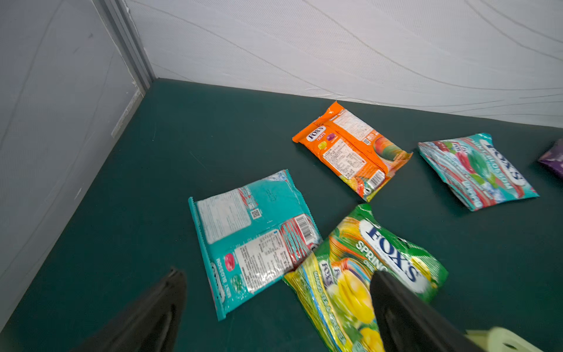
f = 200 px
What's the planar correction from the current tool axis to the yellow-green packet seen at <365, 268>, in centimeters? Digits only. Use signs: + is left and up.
[-11, -12]
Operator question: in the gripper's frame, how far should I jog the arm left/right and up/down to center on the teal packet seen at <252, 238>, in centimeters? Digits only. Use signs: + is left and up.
[+3, -9]
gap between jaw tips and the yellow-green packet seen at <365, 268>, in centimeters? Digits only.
19
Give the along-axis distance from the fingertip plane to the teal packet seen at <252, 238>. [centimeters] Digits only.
12
